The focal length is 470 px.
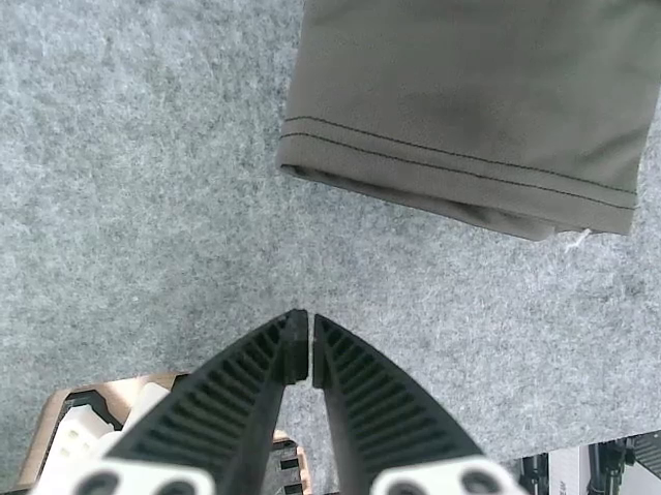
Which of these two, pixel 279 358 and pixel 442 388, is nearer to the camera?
pixel 279 358

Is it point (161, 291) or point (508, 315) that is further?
point (508, 315)

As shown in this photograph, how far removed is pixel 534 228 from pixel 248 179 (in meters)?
0.136

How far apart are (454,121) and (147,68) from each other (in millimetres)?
142

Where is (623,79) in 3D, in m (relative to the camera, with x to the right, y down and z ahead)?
(0.141, -0.081, 0.221)

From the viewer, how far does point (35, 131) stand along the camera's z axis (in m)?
0.218

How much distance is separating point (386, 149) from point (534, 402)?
198 mm

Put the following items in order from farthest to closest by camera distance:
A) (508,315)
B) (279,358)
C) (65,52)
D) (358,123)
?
(508,315) → (65,52) → (358,123) → (279,358)

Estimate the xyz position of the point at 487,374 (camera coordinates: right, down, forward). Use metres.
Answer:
(0.094, 0.076, 0.277)

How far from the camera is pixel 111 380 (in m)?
0.245

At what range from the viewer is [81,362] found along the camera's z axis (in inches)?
9.53

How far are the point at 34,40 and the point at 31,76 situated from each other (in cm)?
1.6

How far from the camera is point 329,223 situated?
9.65 inches

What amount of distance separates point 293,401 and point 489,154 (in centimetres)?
16.8

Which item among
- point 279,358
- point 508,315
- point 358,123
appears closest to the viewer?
point 279,358

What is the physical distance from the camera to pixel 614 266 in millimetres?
274

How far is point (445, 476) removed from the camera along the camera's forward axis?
7.4 centimetres

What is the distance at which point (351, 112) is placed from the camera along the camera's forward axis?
0.192 metres

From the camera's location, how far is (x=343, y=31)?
203 millimetres

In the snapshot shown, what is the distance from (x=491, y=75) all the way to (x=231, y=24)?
0.402 feet

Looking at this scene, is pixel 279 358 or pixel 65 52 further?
pixel 65 52

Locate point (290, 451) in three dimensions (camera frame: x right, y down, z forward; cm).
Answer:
(-2.3, 11.7, 27.0)

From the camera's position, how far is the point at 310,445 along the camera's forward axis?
0.270 metres
